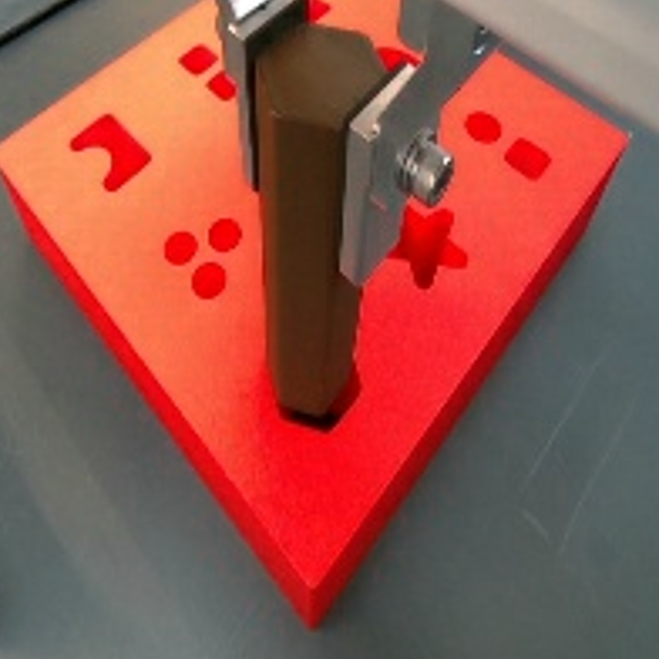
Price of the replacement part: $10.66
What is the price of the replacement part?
The replacement part costs $10.66.
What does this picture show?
A metal gripper holds a brown hexagonal peg upright at a matching hole in a red board with variously shaped cutouts.
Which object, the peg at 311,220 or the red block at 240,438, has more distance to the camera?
the red block
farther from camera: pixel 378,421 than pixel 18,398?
no
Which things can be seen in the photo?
Gripper jaws, bolt, brown peg, red board, grey surface
